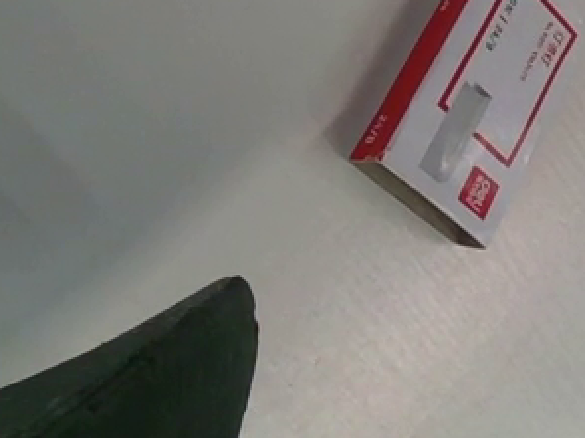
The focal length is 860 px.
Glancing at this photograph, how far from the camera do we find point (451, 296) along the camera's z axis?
214mm

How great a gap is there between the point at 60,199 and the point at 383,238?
7.1 cm

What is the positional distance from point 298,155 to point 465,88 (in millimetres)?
42

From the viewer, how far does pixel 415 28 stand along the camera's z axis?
0.207 metres

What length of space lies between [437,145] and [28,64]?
0.275ft

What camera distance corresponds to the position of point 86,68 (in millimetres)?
176

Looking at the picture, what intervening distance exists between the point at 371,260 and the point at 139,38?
70 millimetres

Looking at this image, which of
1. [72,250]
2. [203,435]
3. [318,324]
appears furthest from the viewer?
[318,324]

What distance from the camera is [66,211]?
17.5cm

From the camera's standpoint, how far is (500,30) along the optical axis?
203 mm

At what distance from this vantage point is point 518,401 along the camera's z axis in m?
0.225

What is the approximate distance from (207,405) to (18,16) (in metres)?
0.082

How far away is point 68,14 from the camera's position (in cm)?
17.4

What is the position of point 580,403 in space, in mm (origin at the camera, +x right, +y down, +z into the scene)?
(81, 53, 235)

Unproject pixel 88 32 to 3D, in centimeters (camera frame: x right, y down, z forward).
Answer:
(-3.7, -3.5, 17.6)

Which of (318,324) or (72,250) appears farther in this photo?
(318,324)

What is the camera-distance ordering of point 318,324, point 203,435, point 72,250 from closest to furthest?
1. point 203,435
2. point 72,250
3. point 318,324

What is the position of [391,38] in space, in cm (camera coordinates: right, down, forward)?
(2.4, -4.3, 20.5)

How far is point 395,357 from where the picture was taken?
208 mm

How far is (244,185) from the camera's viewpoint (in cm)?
19.0

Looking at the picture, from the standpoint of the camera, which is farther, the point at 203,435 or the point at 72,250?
the point at 72,250

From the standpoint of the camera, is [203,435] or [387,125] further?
[387,125]

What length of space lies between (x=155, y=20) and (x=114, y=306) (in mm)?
57
